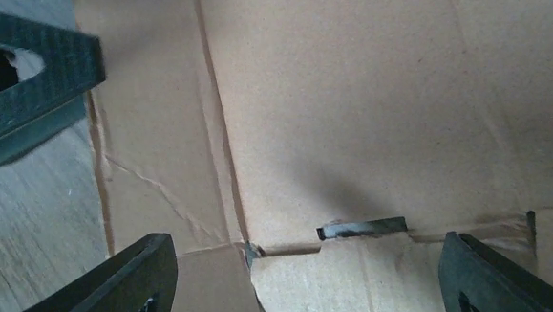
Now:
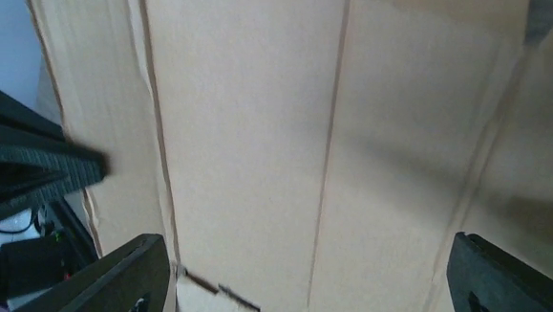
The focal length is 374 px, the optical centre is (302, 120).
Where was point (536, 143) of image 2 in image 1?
out of view
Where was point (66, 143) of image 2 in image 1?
moved
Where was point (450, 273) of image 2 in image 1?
on the gripper
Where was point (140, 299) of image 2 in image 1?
on the gripper
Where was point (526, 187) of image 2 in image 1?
out of view
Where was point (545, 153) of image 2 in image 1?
out of view
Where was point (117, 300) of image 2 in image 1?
on the gripper
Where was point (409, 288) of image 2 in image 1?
out of view
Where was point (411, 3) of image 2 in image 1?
out of view
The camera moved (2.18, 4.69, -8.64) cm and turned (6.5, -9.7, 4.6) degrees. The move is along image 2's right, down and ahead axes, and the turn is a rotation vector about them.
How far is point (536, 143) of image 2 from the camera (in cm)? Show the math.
Match in image 1: out of view, so can't triangulate
Estimated depth ≈ 10.8 cm
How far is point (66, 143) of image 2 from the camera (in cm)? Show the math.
Match in image 1: it moved, so can't triangulate
Estimated depth ≈ 18.4 cm
